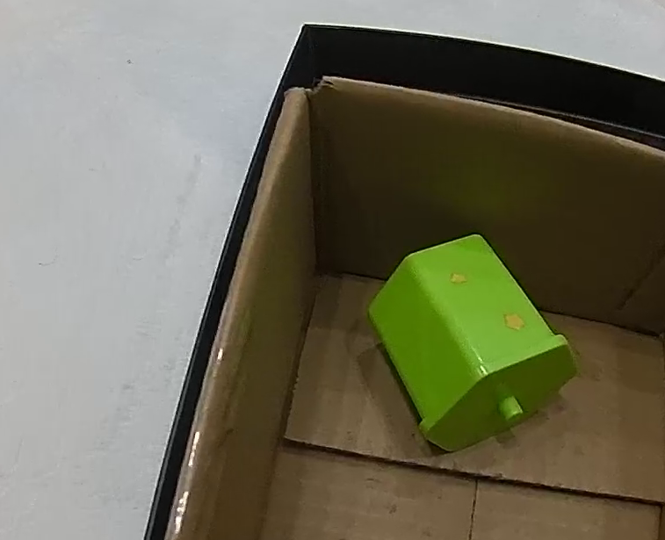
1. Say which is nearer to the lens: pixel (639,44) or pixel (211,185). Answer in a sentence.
Measured from the camera, the closer of pixel (639,44) and pixel (211,185) is pixel (211,185).
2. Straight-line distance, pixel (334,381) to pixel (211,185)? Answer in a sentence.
In the real scene, pixel (334,381) and pixel (211,185) are separated by 0.112 m, point to point.
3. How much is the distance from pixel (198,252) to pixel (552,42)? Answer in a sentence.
The segment joining pixel (198,252) and pixel (552,42) has a length of 0.227 m.
